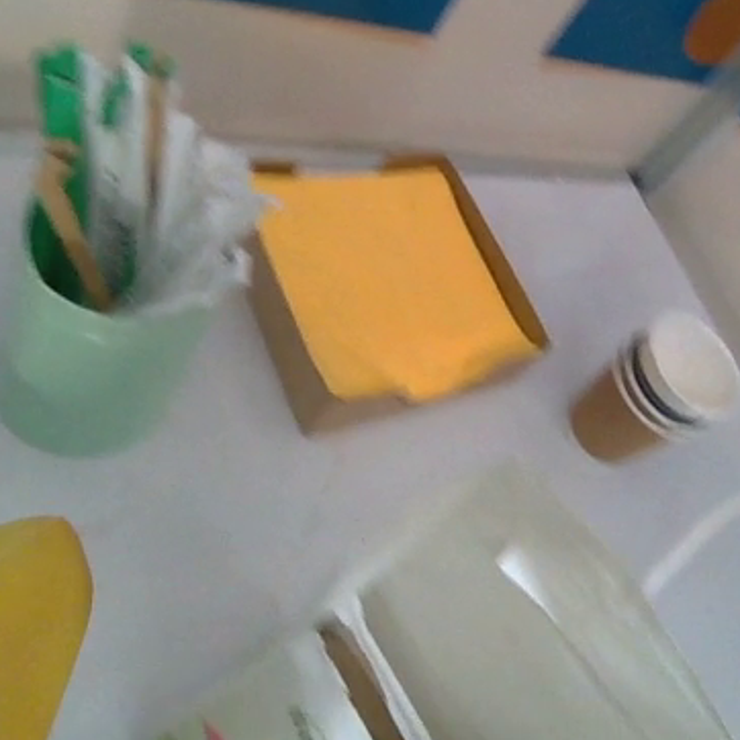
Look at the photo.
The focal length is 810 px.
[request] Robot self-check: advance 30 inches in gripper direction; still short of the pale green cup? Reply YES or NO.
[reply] NO
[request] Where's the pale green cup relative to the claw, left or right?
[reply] left
